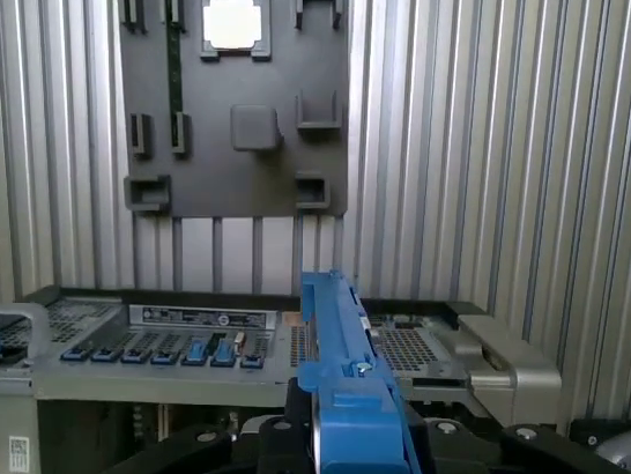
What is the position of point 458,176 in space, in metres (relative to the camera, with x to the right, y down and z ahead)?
(0.137, -0.058, 0.446)

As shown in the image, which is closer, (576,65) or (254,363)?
(254,363)

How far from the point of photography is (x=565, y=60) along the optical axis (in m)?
0.44

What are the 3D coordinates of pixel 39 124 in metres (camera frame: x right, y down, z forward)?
(-0.256, -0.105, 0.419)

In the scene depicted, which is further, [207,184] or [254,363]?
[207,184]

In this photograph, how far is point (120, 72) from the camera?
1.374ft

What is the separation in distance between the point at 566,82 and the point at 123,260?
1.501 feet

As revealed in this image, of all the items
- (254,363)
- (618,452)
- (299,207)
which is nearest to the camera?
(254,363)

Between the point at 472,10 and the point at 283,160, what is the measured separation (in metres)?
0.22

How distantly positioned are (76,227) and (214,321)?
0.16 m

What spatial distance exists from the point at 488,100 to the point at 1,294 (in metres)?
0.51

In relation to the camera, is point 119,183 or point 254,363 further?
point 119,183

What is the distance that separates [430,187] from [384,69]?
11.9 cm

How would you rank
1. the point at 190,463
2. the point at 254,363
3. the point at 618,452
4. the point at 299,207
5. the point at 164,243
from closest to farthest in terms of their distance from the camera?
the point at 190,463
the point at 254,363
the point at 299,207
the point at 164,243
the point at 618,452

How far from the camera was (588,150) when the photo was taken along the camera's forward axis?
0.45 metres

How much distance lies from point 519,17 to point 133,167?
387 millimetres

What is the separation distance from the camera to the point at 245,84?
1.375 feet

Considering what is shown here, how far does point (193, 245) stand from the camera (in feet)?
1.44

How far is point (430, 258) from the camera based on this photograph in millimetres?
451

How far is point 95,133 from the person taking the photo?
42.3cm

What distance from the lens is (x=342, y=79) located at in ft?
1.41

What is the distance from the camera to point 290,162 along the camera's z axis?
1.410 feet

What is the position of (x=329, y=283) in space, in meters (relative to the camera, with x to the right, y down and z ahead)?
(0.007, 0.023, 0.225)
